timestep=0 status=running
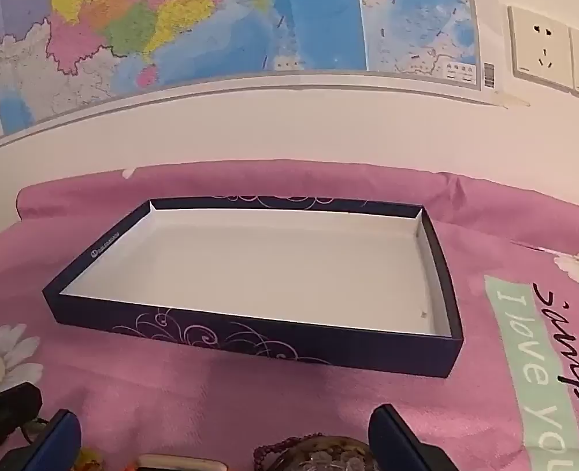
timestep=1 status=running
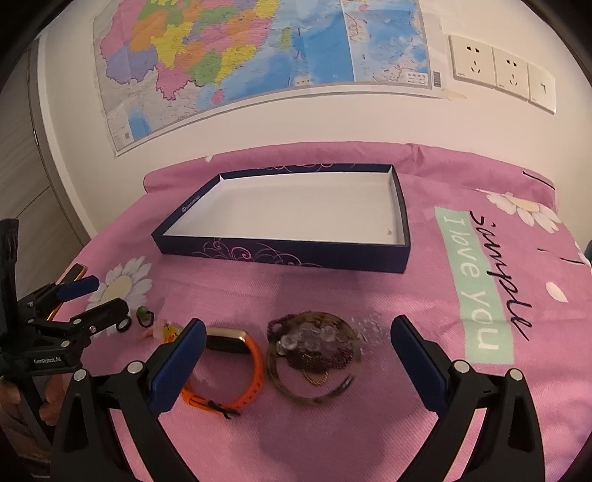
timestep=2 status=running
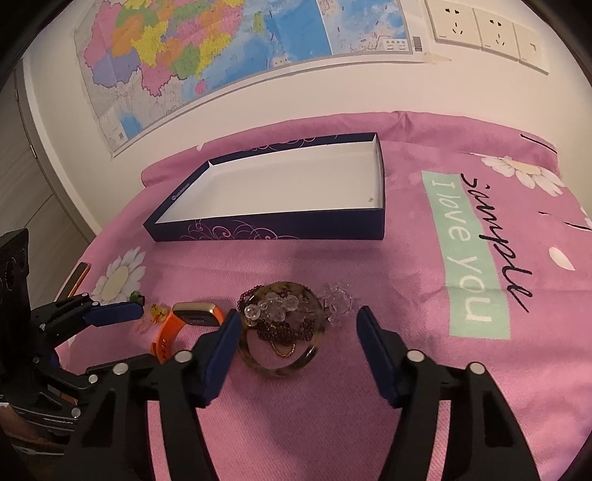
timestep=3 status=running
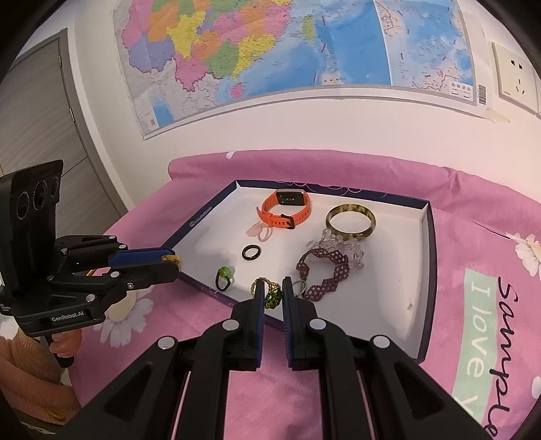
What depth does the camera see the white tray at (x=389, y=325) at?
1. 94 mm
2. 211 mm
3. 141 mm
3. 141 mm
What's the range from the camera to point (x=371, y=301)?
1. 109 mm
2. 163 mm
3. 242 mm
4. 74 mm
2. 163 mm
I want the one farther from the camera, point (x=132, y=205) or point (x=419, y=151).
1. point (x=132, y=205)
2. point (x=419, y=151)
1. point (x=132, y=205)
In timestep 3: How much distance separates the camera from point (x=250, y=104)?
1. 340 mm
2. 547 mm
1. 340 mm
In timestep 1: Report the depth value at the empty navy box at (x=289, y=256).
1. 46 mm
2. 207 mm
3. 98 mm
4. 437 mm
2. 207 mm
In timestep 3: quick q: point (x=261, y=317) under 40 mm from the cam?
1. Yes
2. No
2. No
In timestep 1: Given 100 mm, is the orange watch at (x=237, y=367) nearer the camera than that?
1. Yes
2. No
2. No
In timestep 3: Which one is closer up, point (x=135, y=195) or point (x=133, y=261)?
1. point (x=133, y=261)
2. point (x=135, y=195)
1. point (x=133, y=261)
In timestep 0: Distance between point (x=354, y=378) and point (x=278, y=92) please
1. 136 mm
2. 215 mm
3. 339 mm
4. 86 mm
3. 339 mm
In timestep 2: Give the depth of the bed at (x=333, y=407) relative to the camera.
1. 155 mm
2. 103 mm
2. 103 mm
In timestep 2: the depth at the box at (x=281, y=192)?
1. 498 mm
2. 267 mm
2. 267 mm
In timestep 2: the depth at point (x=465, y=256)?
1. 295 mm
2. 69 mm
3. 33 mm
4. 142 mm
4. 142 mm
